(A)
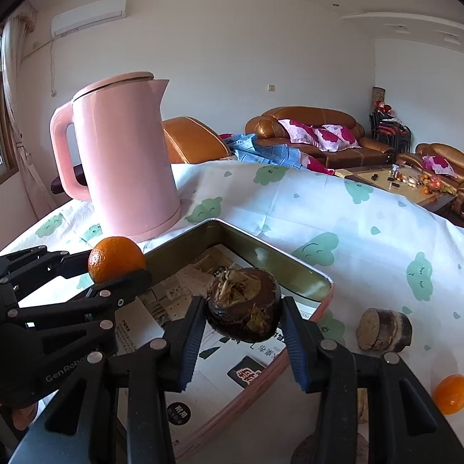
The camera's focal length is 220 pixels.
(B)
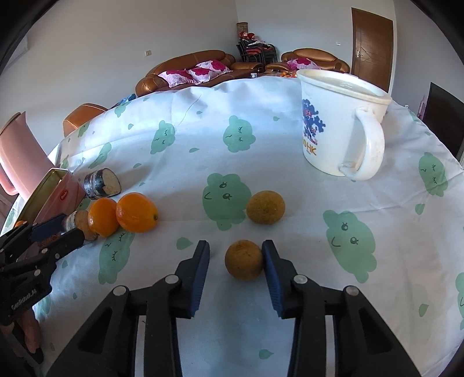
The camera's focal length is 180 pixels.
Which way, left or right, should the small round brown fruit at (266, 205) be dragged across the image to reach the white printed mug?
right
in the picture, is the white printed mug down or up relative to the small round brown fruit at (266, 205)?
up
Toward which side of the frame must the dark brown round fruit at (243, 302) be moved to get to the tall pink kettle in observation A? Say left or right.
left
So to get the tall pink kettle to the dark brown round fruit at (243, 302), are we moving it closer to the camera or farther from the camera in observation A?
closer
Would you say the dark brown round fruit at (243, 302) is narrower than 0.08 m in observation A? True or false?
true
